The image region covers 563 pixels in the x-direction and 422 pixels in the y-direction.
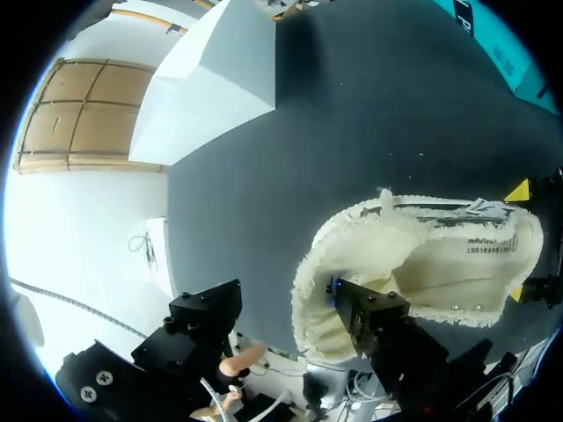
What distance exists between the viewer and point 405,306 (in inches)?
2.44

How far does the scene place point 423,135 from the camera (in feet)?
0.493

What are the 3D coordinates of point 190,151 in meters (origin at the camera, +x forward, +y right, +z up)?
(0.397, -0.222, 0.140)

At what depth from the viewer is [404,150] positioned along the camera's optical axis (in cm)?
16.5

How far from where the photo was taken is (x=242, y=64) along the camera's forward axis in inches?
7.81

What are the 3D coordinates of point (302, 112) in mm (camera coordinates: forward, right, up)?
(239, 29, 139)

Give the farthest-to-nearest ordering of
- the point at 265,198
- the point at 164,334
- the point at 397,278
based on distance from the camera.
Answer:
the point at 265,198, the point at 397,278, the point at 164,334

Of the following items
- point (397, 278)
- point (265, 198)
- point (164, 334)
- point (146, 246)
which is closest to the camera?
point (164, 334)

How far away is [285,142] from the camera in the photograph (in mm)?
254

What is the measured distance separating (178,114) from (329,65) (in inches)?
9.82

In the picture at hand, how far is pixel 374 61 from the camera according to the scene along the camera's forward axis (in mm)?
173

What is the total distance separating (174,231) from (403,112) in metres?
0.564

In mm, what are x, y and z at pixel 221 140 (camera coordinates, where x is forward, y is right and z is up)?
(338, -121, 138)

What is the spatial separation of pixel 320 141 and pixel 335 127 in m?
0.028

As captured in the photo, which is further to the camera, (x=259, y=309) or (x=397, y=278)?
(x=259, y=309)

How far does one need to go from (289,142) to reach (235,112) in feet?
0.351

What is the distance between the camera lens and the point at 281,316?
0.252 meters

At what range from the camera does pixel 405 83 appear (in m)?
0.153

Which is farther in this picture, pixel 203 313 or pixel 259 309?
pixel 259 309

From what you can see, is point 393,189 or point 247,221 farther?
point 247,221

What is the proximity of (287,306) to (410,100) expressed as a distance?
1.054 ft

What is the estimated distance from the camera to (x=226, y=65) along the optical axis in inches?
6.87

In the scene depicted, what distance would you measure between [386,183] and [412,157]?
0.043m
